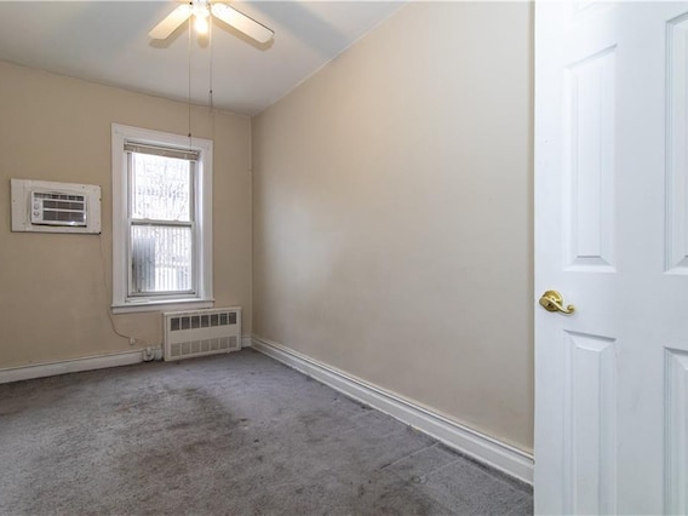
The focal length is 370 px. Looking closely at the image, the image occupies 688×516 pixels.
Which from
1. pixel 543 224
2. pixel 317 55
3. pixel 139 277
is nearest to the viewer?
pixel 543 224

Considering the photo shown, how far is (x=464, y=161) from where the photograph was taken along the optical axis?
203cm

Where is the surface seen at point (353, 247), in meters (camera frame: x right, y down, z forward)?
(0.07, -0.08, 2.83)

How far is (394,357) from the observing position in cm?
248

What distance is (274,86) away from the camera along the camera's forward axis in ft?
11.6

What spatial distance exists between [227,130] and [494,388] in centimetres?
376

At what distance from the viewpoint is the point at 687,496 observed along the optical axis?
1070 millimetres

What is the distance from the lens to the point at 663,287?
3.60 feet

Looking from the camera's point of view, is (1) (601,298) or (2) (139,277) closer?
(1) (601,298)

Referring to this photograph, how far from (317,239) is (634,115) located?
2.37m

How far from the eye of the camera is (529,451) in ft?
5.74

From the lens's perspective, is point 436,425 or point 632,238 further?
point 436,425

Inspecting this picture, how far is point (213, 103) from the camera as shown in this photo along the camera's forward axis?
394cm

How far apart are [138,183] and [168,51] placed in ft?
4.62

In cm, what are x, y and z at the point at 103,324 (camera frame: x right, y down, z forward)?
(-233, 64, 349)

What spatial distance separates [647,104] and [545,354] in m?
0.86

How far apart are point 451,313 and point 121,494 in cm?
183

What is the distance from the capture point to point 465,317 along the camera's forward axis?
2.04 meters

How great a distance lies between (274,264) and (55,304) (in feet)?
6.63

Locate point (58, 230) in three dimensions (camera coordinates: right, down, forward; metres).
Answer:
(-2.59, -0.25, 3.26)

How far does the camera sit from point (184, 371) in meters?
3.40

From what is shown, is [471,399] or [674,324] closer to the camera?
[674,324]

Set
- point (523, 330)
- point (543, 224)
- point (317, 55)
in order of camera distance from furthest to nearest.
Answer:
1. point (317, 55)
2. point (523, 330)
3. point (543, 224)
